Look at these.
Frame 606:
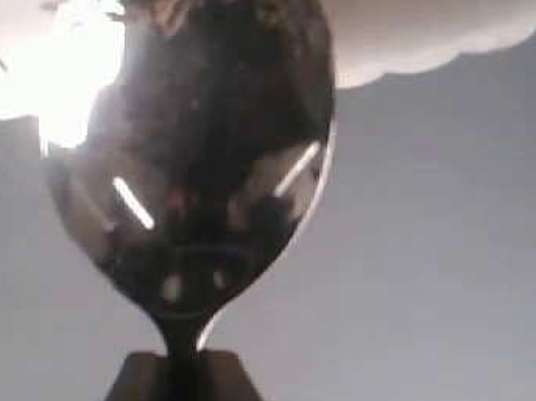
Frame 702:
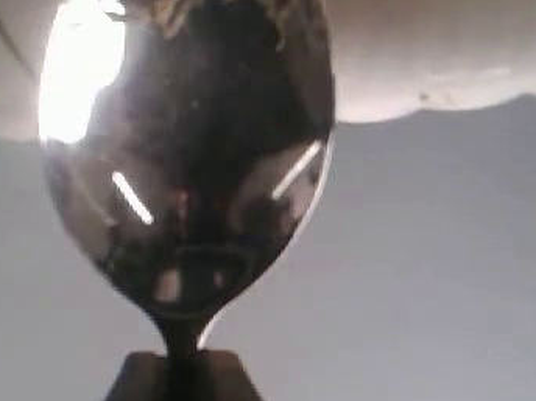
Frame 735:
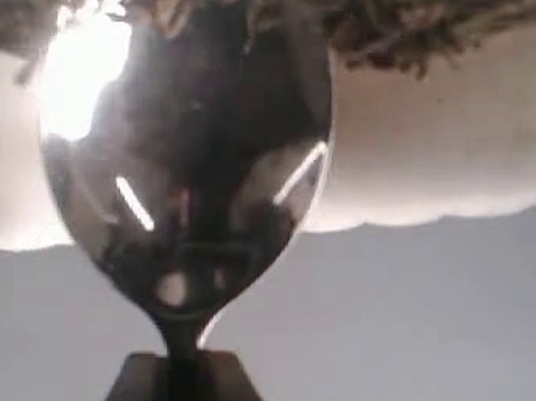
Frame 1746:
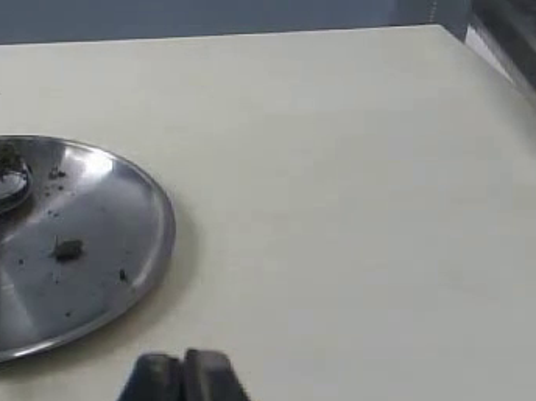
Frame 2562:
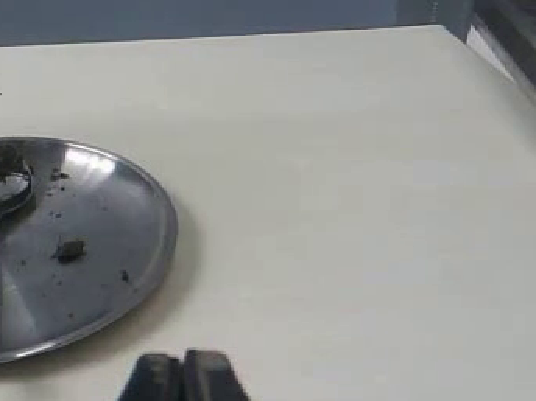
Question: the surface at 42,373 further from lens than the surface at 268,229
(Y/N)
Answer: N

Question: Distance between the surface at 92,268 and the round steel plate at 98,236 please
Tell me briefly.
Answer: Approximately 2.7 cm.

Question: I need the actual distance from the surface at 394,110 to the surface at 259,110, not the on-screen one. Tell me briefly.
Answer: roughly 10.3 cm

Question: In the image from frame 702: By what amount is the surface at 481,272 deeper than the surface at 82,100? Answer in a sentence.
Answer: I'd say 47.8 cm.

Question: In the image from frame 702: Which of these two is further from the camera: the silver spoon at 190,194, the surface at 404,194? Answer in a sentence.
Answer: The surface at 404,194 sits farther back.

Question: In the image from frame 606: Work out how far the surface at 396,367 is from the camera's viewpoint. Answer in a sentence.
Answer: I'd say 59.4 cm.

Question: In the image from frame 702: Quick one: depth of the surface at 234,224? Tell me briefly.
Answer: 11.1 cm or so.

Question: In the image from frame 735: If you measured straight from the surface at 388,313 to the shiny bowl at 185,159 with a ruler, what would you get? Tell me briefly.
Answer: About 50.6 cm.

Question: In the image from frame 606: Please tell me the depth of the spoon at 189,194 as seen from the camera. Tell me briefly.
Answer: 10.8 cm.

